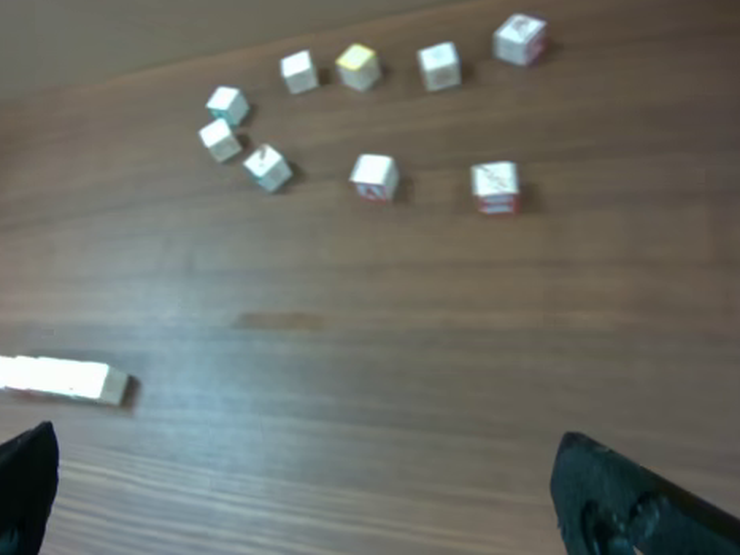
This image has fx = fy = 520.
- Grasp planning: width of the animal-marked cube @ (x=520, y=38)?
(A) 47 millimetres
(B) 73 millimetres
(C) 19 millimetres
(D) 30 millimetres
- A
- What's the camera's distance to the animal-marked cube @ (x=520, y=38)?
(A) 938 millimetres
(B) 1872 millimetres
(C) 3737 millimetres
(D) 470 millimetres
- D
